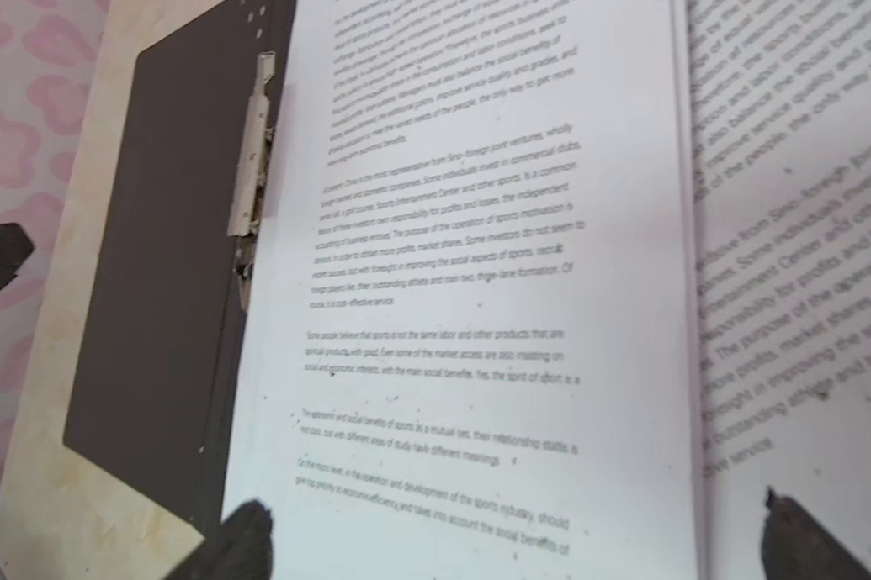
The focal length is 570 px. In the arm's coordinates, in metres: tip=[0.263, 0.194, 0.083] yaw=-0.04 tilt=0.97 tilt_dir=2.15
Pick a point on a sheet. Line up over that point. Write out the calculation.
Sheet: at (463, 451)
Spot straight below the gripper: (681, 477)
Offset right in the image ≈ -0.077 m
Offset up in the image ≈ 0.001 m
Image right, in the arm's axes = (cos(yaw), sin(yaw)) = (cos(-0.04), sin(-0.04)) = (0.999, -0.040)
Image up, in the arm's axes = (-sin(yaw), cos(yaw)) = (0.040, 0.999)
Move = offset right × image right + offset up × image up = -0.077 × (0.999, -0.040) + 0.001 × (0.040, 0.999) = (-0.077, 0.004) m
Target = tip + move = (0.263, 0.194) + (-0.077, 0.004) = (0.186, 0.198) m
Distance to move = √((-0.077)² + 0.004²) = 0.077 m
Lined up already (within 0.02 m)? 0.077 ≥ 0.02, so no
